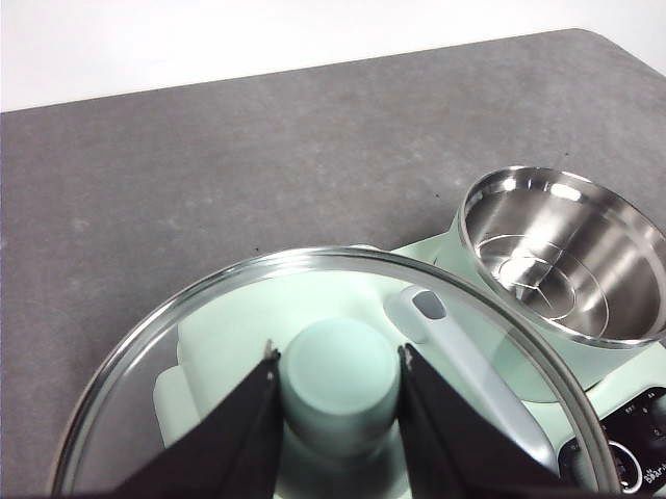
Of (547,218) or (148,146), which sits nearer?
(547,218)

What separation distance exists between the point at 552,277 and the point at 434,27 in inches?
20.31

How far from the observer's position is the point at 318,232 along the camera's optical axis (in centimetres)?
48.5

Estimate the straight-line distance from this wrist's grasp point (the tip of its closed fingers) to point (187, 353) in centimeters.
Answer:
7.6

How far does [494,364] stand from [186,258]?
0.321m

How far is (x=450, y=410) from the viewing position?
8.7 cm

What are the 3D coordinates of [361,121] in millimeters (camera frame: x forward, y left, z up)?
(620, -27, 169)

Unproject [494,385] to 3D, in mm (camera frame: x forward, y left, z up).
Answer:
(210, -68, -60)

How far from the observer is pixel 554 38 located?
0.871 m

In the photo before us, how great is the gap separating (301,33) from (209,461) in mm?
653

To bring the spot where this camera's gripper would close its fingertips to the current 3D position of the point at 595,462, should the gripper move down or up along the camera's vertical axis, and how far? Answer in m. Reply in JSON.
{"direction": "down", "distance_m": 0.034}

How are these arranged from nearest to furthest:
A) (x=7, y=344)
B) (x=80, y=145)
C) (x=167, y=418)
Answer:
(x=167, y=418) < (x=7, y=344) < (x=80, y=145)

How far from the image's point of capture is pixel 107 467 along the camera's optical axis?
5.65 inches

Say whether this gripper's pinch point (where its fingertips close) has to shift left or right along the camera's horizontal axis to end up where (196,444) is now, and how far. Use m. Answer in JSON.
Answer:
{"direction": "left", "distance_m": 0.025}

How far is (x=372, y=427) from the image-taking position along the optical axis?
0.102 m

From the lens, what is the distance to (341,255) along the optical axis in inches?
7.64

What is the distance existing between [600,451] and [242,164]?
0.459 meters

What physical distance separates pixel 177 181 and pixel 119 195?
0.058 m

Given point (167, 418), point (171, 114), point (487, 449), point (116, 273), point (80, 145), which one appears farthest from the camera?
point (171, 114)

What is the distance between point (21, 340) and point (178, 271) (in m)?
0.127

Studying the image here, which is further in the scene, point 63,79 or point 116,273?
point 63,79

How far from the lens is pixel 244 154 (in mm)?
544

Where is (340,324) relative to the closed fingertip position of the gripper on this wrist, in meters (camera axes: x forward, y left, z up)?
(-0.008, 0.001, 0.011)

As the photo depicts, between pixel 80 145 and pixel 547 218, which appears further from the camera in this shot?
pixel 80 145

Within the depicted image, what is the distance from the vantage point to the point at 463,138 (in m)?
0.630

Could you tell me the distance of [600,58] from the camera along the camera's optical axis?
2.781 feet

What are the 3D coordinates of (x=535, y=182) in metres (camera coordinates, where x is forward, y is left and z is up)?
(0.377, -0.154, 0.054)
